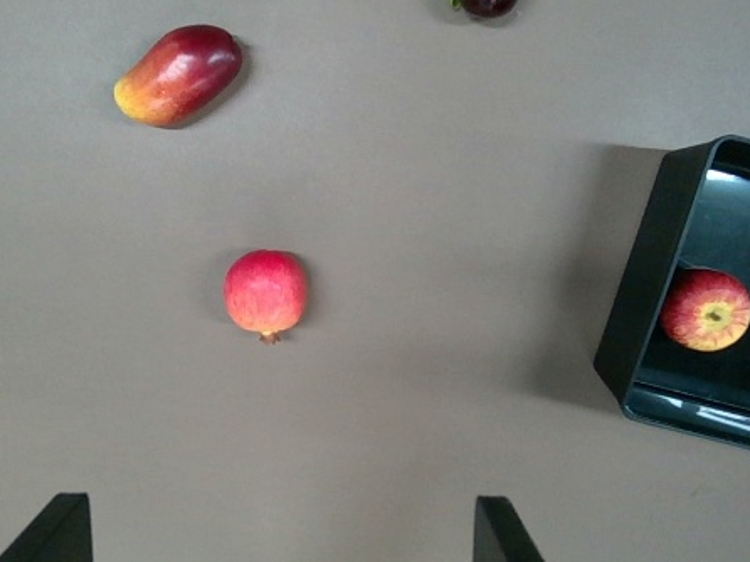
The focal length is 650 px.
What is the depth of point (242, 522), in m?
0.701
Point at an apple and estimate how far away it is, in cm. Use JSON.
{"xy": [708, 302], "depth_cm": 56.0}
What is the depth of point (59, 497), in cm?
14.3
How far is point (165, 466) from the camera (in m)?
0.695
